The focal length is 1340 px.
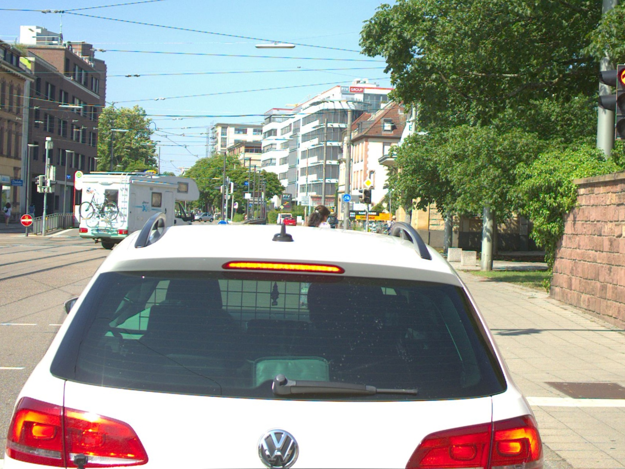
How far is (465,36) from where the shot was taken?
25.1m

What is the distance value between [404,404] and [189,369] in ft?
1.97

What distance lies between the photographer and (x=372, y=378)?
3713 mm

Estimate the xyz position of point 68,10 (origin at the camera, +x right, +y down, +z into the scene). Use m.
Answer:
(-4.99, -4.55, 27.34)

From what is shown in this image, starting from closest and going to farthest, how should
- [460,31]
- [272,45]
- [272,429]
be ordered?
[272,429]
[460,31]
[272,45]

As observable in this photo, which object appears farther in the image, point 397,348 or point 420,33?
point 420,33

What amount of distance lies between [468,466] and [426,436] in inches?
5.6

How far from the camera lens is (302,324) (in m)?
3.78

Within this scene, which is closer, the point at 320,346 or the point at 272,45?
the point at 320,346

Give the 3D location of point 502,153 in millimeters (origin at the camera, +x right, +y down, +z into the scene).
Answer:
(5640, -2403, 39733)

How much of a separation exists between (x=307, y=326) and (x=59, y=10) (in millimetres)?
24465

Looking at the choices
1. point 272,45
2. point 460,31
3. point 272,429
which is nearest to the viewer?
point 272,429

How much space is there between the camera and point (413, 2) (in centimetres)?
2560

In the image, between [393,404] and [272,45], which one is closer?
[393,404]

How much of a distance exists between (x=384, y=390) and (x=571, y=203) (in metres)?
18.6

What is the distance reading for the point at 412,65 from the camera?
1144 inches

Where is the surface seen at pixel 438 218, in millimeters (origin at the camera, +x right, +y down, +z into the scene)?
(5551, -684, 58881)

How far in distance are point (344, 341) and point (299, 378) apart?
0.55ft

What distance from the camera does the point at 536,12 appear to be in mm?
23173

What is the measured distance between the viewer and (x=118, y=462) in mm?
3618

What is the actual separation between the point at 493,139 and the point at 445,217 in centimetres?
2038

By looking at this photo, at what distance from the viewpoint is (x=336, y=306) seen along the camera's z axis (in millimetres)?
3918

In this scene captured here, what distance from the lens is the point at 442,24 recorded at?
25844mm
